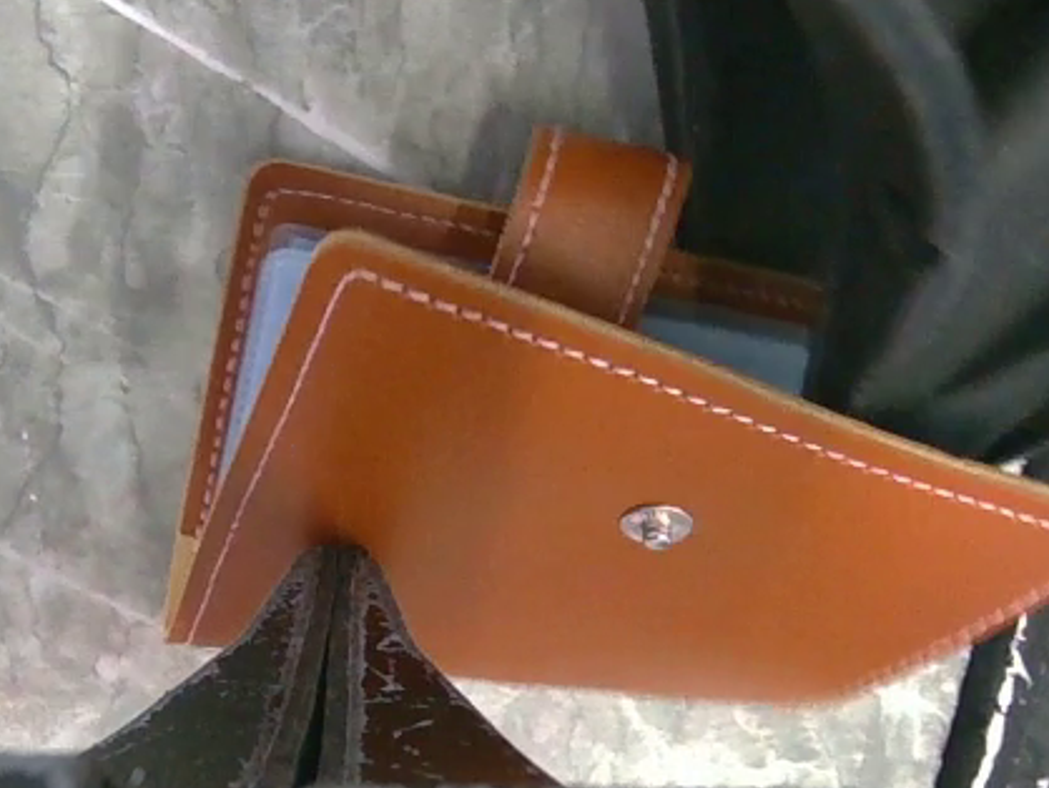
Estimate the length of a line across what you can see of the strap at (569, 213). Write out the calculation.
Real span ~ 2.2 cm
Edge pixels: (516, 196), (668, 247)
Apparent span = sqrt((668 - 516)**2 + (247 - 196)**2) = 160 px
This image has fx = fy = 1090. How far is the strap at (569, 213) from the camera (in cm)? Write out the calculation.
Depth = focal length * real span / apparent span = 1090 * 2.2 / 160 = 15.0 cm
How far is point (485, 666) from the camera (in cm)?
16.2
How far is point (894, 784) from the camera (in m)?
0.226
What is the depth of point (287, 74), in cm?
15.9
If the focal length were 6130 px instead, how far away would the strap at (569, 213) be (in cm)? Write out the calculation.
Depth = focal length * real span / apparent span = 6130 * 2.2 / 160 = 84.3 cm
